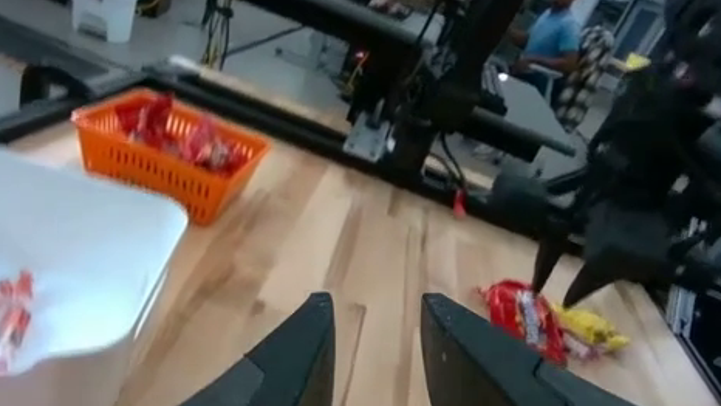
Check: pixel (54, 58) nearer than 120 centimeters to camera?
no
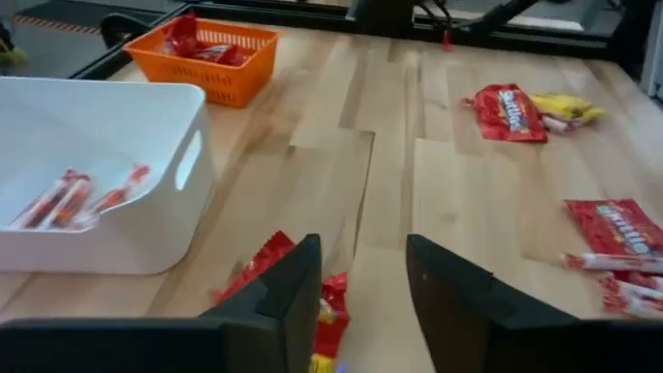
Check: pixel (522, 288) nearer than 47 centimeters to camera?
yes
